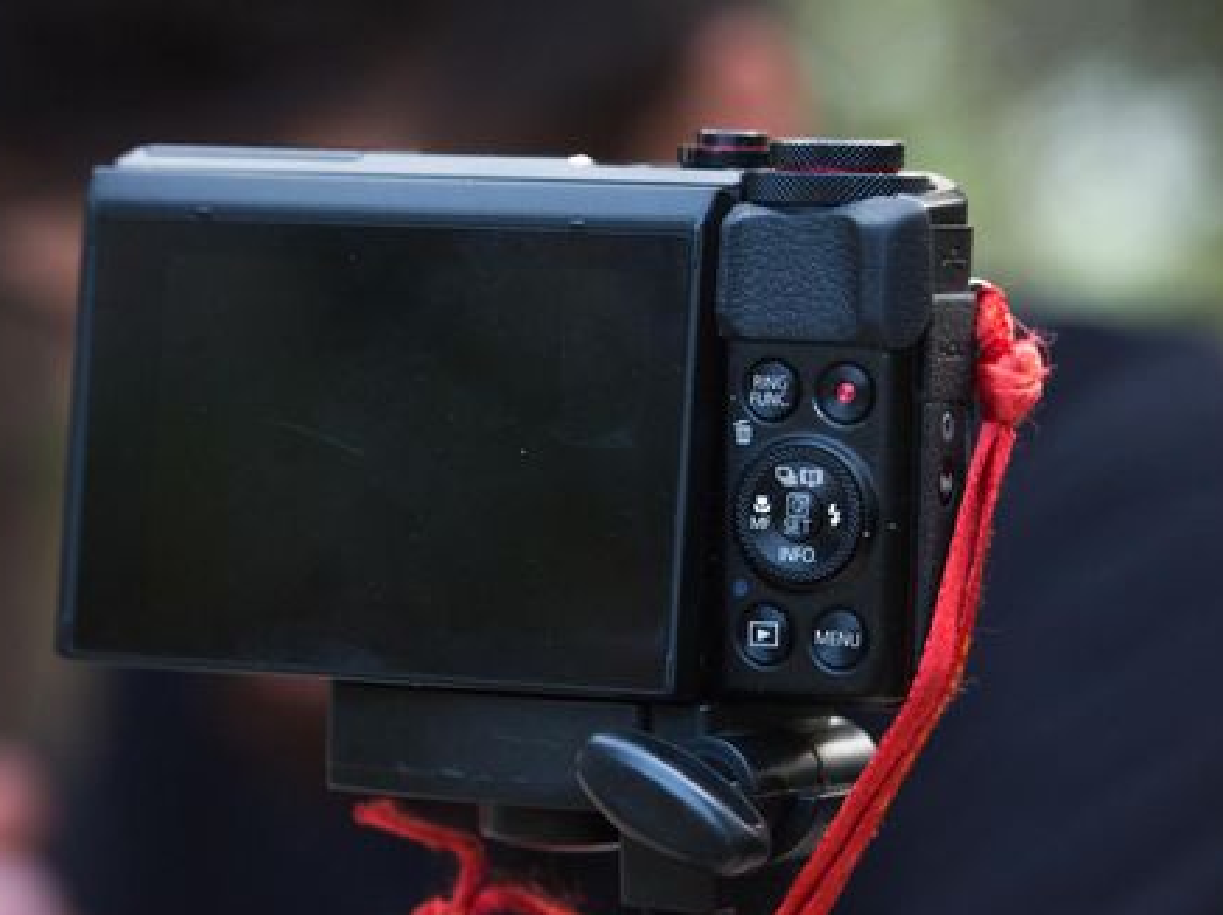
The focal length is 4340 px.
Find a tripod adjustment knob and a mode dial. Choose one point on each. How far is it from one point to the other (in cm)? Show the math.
Tripod adjustment knob: at (673, 801), depth ≈ 48.6 cm
Mode dial: at (829, 174), depth ≈ 49.5 cm
Gap across the image ≈ 7.3 cm
Depth gap = 49.5 − 48.6 = 0.9 cm
Total distance = √(gap across the image² + depth gap²) = √(7.3² + 0.9²) = 7.4 cm
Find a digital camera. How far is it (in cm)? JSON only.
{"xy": [521, 432], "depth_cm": 50.3}
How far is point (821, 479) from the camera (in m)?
0.494
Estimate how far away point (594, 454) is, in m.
0.501
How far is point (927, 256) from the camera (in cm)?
49.2
